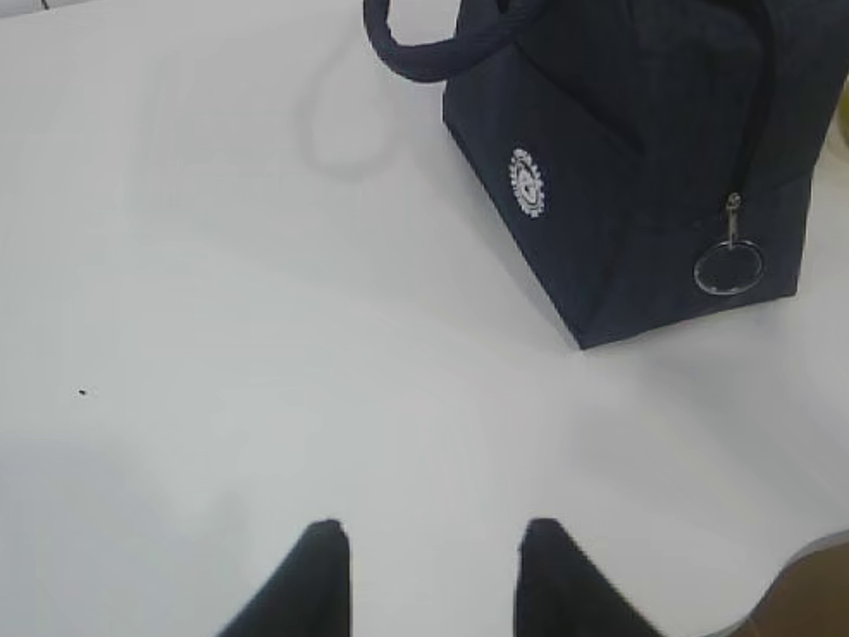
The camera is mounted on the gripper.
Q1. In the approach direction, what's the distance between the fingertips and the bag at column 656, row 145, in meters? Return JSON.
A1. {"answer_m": 0.248}

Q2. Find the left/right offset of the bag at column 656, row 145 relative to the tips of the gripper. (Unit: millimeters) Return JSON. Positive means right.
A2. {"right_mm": 93}

